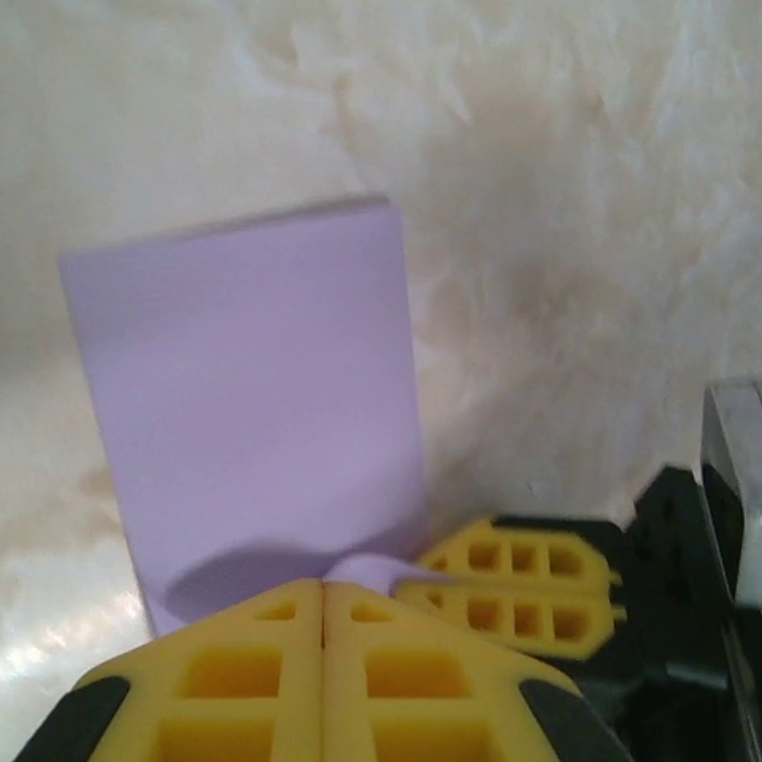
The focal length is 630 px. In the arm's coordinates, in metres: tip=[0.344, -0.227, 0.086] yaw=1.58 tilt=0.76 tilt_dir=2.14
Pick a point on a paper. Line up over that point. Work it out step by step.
Paper: pixel (250, 350)
Spot straight below the gripper: (137, 510)
Offset right in the picture ~ 0.030 m
Offset up in the picture ~ 0.038 m
Picture right, in the arm's axes = (cos(yaw), sin(yaw)) = (cos(1.58), sin(1.58)) = (-0.009, 1.000)
Picture up, in the arm's axes = (-sin(yaw), cos(yaw)) = (-1.000, -0.009)
Move = offset right * picture right + offset up * picture up = 0.030 * (-0.009, 1.000) + 0.038 * (-1.000, -0.009) = (-0.038, 0.030) m
New position = tip + move = (0.344, -0.227) + (-0.038, 0.030) = (0.306, -0.197) m
Distance to move = sqrt((-0.038)**2 + 0.030**2) = 0.048 m
Lined up to begin with (within 0.02 m)? 0.048 >= 0.02, so no
